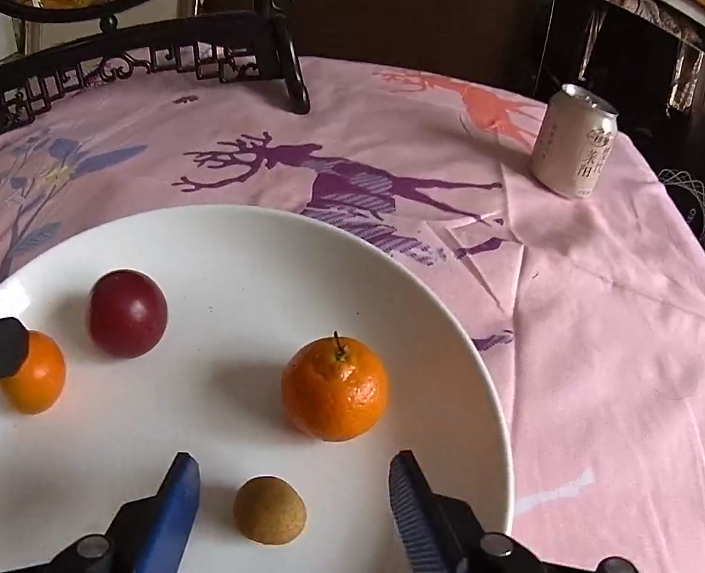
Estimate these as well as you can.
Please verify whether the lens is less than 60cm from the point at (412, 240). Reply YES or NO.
YES
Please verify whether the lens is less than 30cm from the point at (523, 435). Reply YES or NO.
YES
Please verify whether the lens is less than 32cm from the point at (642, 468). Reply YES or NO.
YES
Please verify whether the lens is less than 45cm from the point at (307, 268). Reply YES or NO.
YES
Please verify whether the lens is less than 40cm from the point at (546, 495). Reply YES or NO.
YES
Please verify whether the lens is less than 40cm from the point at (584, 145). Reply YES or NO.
YES
